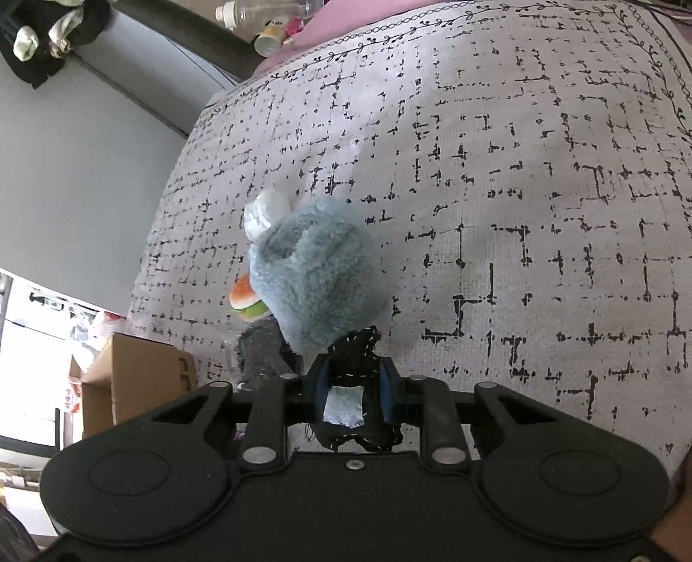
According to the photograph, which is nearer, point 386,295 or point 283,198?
point 386,295

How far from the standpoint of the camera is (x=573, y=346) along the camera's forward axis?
5.48 inches

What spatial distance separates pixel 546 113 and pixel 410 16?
9.46 inches

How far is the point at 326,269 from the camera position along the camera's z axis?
15.8cm

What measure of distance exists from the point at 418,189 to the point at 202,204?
29.3 centimetres

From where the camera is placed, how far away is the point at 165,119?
120.3 cm

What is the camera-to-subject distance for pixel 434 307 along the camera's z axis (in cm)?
18.4

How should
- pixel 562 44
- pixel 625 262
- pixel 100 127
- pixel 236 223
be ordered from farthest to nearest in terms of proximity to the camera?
1. pixel 100 127
2. pixel 236 223
3. pixel 562 44
4. pixel 625 262

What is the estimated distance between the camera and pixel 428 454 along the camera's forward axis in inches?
2.25

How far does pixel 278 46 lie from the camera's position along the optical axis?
51.9 centimetres

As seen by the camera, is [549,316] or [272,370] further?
[272,370]

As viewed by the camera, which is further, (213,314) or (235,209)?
(235,209)

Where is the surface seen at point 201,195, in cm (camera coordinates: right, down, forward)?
(-20.3, -11.8, 38.2)

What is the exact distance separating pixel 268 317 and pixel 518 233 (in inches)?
6.94

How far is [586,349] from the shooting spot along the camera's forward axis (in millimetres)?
135

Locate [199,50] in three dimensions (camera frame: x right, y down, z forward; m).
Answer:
(-0.311, -0.470, 0.462)

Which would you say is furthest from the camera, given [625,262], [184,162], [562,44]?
[184,162]

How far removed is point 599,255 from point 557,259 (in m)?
0.03

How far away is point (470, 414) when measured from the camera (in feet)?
0.27

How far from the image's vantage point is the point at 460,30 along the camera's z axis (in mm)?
243

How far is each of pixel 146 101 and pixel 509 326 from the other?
1624 mm

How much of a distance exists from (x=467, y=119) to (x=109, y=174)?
1.43 meters

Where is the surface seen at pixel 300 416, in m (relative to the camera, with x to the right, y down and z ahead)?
(-0.016, 0.039, 0.091)
